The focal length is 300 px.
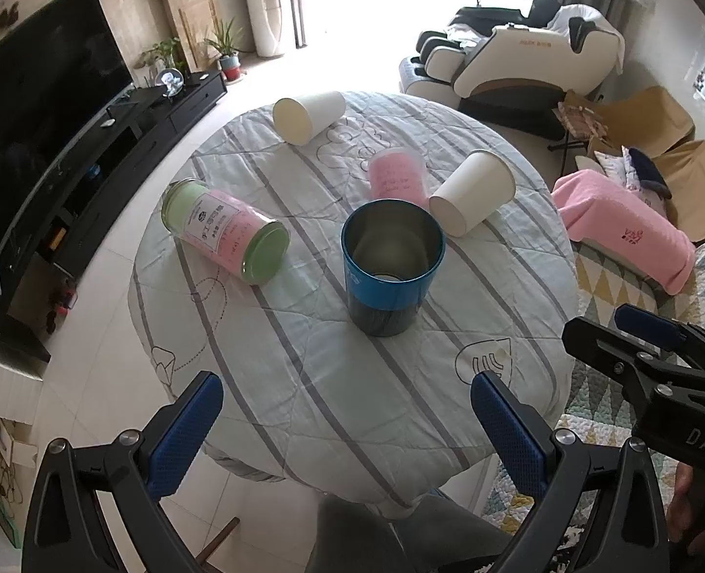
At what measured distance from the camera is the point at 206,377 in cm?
9.7

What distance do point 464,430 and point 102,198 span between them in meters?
1.663

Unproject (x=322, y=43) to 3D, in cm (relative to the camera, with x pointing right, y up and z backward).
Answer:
(-25.5, 223.2, -207.4)

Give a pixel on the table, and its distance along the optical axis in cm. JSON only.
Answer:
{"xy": [302, 394], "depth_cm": 24.0}

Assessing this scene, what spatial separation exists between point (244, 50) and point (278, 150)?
8.630 feet

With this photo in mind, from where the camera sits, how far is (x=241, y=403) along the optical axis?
0.235 meters

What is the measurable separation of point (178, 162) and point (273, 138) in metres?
1.395

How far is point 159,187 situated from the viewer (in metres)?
1.288

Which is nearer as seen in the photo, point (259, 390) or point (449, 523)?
point (259, 390)

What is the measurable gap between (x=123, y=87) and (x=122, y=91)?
23 millimetres

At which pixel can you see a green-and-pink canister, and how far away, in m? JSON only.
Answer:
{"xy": [227, 231], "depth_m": 0.238}

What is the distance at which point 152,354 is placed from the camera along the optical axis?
253mm

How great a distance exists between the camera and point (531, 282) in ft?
0.937

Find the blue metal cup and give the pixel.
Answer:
[390,268]

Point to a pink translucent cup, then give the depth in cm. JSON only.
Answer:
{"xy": [395, 175], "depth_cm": 28.0}

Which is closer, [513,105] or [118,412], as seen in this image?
[118,412]

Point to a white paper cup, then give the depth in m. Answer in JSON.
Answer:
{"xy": [472, 192], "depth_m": 0.278}

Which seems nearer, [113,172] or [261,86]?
[113,172]

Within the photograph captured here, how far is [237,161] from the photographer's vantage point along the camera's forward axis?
359mm

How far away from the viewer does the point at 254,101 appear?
1605 millimetres

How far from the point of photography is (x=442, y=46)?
1.188 meters

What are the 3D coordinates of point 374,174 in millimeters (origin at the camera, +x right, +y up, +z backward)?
(23, 114, -291)
